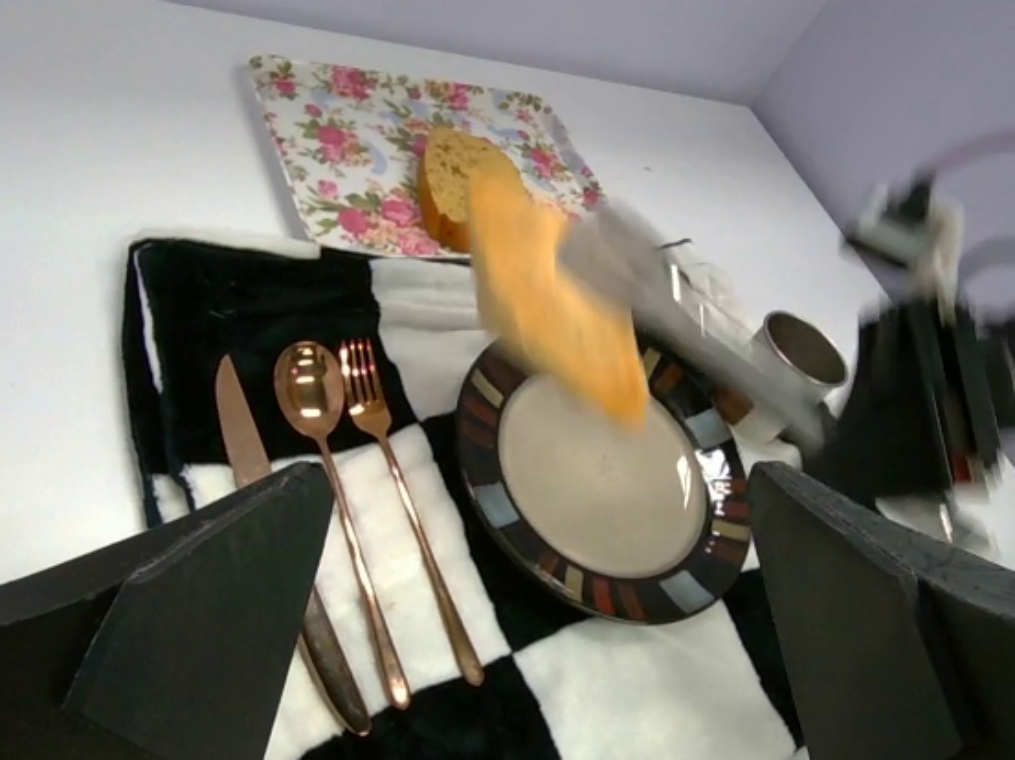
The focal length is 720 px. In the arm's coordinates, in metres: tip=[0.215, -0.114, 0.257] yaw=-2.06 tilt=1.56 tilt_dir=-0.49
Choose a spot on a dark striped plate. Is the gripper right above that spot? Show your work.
Dark striped plate: at (674, 588)
Going straight down, the gripper lands at: (313, 733)
Gap right in the picture ≈ 0.199 m
Gap up in the picture ≈ 0.103 m
Picture right, in the arm's axes = (cos(yaw), sin(yaw)) = (cos(-2.06), sin(-2.06)) = (-0.470, -0.883)
Picture up, in the arm's axes = (-sin(yaw), cos(yaw)) = (0.883, -0.470)
Move = gap right × picture right + gap up × picture up = 0.199 × (-0.470, -0.883) + 0.103 × (0.883, -0.470) = (-0.003, -0.224) m
Target = tip + move = (0.215, -0.114) + (-0.003, -0.224) = (0.212, -0.338) m
Length of the move = √((-0.003)² + (-0.224)²) = 0.224 m
Lined up (within 0.02 m)? 0.224 ≥ 0.02, so no
